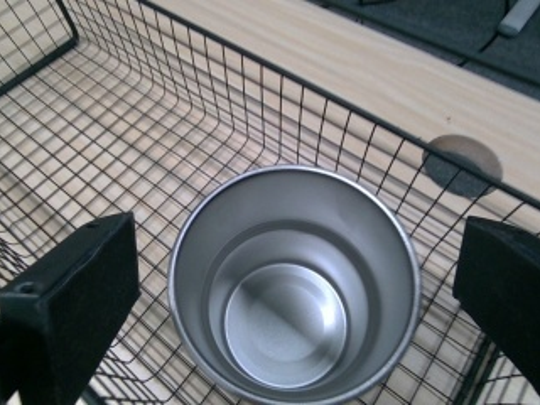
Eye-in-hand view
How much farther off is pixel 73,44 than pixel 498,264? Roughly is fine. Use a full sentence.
In this image, pixel 73,44 is behind pixel 498,264 by roughly 22 centimeters.
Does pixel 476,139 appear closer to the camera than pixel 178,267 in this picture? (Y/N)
N
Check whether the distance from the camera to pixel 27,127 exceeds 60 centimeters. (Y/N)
N
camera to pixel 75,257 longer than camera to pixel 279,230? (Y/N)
N
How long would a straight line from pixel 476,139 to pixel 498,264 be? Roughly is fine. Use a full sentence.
Measured point to point, pixel 476,139 and pixel 498,264 are 20 centimeters apart.
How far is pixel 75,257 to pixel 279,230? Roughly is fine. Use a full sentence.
The 3D distance between pixel 75,257 and pixel 279,230 comes to 10 centimeters.
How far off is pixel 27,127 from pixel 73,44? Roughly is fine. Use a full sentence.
Measured point to point, pixel 73,44 and pixel 27,127 are 9 centimeters apart.
